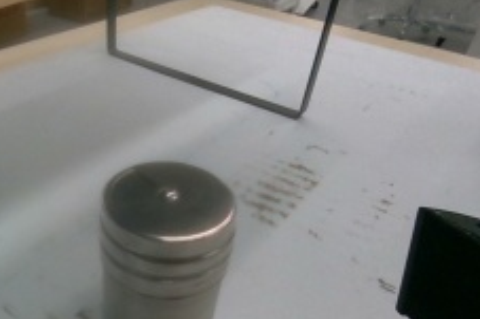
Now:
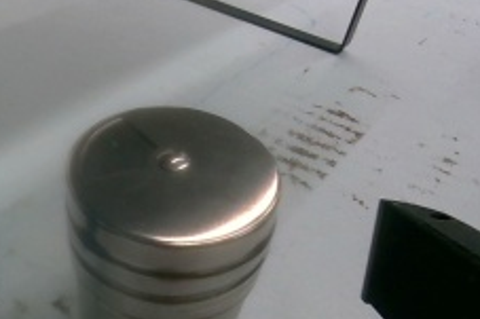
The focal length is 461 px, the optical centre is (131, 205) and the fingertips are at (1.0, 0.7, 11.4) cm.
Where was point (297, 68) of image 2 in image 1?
[263, 131]
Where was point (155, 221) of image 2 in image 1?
[159, 227]
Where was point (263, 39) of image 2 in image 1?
[235, 108]
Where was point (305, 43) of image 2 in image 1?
[270, 110]
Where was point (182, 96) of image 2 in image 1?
[172, 155]
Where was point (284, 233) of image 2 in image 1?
[252, 258]
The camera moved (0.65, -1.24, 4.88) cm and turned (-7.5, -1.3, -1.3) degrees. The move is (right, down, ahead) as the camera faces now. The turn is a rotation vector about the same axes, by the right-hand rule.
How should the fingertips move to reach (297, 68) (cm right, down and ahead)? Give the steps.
Same point in image 1: (263, 131)
Lens distortion: small
Without the rotation = (263, 131) rotated by (7.5, 1.3, 1.3) degrees = (281, 70)
Disparity in x = 281 - 297 = -16 px
Pixels from centre = 281 - 131 = 150 px
Depth = (focal length * move right - pixels from centre * move ahead) / disparity = (461 * 0.65 - 150 * 4.88) / (-16) = (299.65 - 732) / (-16) = -432.35 / (-16) = 27.0 cm
Right of the camera = (x - centre x) * depth / focal length = (297 - 131) * 27.0 / 461 = 9.7 cm
Down from the camera = (y - centre y) * depth / focal length = (68 - 205) * 27.0 / 461 = -8.0 cm
Offset = (right, down, depth) - fingertips = (9.7, -8.0, 27.0) - (1.0, 0.7, 11.4) = (8.7, -8.7, 15.6) cm
Is that point where the fingertips would close? no
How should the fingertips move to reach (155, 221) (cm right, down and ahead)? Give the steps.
Same point in image 1: (159, 227)
Lens distortion: small
Without the rotation = (159, 227) rotated by (7.5, 1.3, 1.3) degrees = (170, 167)
Disparity in y = 167 - 221 = -54 px
Pixels from centre = 167 - 205 = -38 px
Depth = (focal length * move down - pixels from centre * move ahead) / disparity = (461 * (-1.24) - (-38) * 4.88) / (-54) = (-571.64 - (-185.44)) / (-54) = -386.2 / (-54) = 7.2 cm
Right of the camera = (x - centre x) * depth / focal length = (155 - 131) * 7.2 / 461 = 0.4 cm
Down from the camera = (y - centre y) * depth / focal length = (221 - 205) * 7.2 / 461 = 0.2 cm
Offset = (right, down, depth) - fingertips = (0.4, 0.2, 7.2) - (1.0, 0.7, 11.4) = (-0.6, -0.5, -4.2) cm
Is that point where the fingertips would close? maybe
